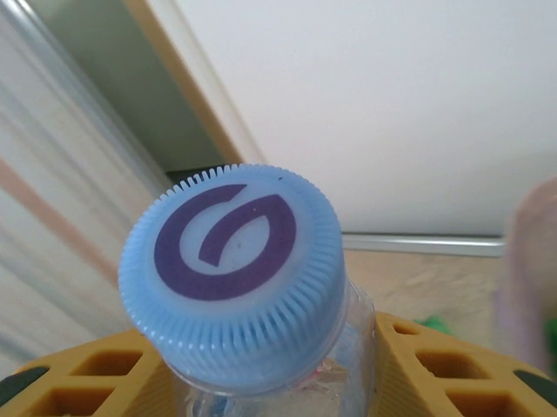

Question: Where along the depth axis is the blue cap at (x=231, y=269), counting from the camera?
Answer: 0.06m

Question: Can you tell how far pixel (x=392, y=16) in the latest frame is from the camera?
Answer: 0.47m

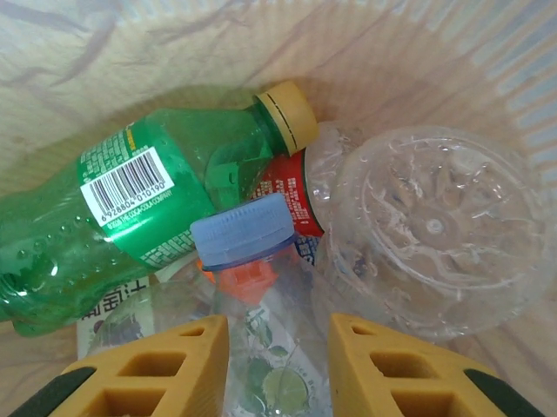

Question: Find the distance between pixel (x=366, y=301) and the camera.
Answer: 0.10m

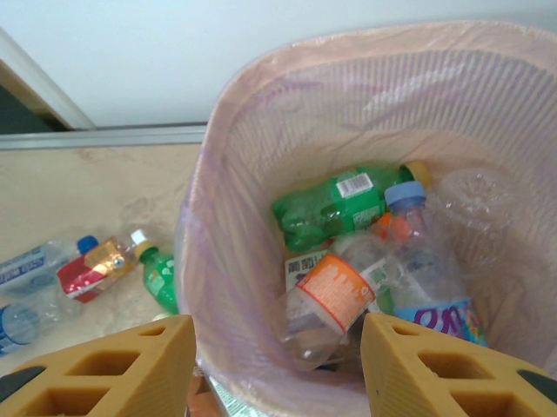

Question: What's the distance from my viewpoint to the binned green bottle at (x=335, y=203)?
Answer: 0.33m

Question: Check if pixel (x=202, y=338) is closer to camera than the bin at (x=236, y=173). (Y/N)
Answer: Y

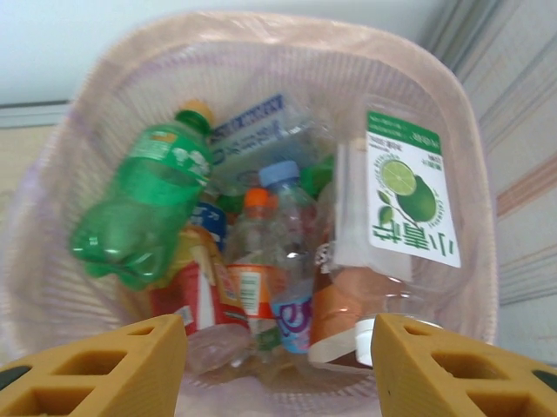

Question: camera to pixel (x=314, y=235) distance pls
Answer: 0.25m

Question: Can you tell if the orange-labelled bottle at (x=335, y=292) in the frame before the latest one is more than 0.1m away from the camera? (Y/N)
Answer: Y

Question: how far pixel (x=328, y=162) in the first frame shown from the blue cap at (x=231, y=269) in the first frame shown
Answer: 0.68m

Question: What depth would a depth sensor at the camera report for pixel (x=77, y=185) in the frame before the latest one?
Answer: 0.64m

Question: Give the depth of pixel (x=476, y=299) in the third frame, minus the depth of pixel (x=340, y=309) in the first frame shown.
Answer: 0.26m

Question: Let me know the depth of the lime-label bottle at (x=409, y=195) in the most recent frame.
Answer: 0.18m

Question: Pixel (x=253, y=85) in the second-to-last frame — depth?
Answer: 0.26m

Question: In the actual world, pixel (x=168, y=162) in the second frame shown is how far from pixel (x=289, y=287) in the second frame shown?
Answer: 0.06m

